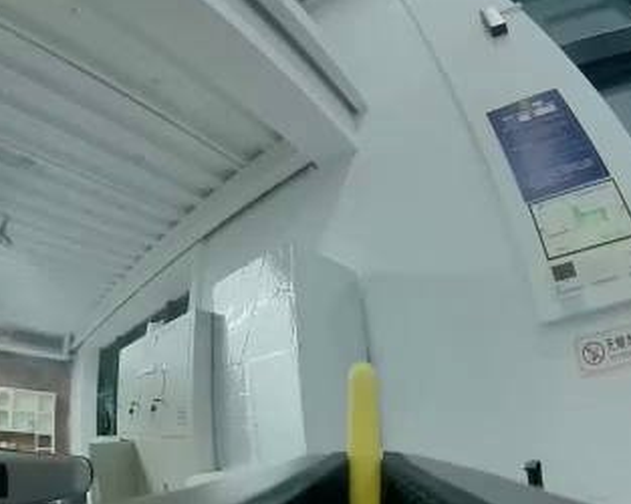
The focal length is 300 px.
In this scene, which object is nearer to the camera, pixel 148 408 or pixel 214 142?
pixel 148 408

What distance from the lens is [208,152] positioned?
6.265ft

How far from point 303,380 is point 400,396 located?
0.39 metres

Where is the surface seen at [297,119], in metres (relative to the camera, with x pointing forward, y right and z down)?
(1.397, -0.093, -0.606)

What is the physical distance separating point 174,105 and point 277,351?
1483 mm

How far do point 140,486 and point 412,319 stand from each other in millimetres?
1398

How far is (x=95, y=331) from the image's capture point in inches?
146.13

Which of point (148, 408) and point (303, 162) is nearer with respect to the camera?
point (148, 408)

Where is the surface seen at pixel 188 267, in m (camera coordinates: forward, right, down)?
(2.371, -0.996, 0.099)

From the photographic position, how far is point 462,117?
1.20 m

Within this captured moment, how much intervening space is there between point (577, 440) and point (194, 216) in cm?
251.2

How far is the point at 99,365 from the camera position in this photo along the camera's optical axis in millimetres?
3995

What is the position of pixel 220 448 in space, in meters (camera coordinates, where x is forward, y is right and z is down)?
(0.872, -0.337, 0.629)

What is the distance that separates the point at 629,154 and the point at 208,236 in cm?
238.0

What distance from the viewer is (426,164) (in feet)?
4.03

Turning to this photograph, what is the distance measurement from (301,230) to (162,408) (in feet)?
3.35

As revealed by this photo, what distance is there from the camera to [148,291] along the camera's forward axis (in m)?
2.75

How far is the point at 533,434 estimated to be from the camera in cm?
61.5

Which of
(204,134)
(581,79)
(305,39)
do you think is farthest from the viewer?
(204,134)

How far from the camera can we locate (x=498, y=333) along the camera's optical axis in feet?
2.62

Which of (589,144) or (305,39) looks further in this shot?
(305,39)

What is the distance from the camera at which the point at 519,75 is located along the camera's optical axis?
1.06 m

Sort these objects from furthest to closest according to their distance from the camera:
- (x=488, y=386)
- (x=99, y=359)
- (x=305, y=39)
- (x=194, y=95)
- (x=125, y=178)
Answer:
(x=99, y=359)
(x=125, y=178)
(x=194, y=95)
(x=305, y=39)
(x=488, y=386)
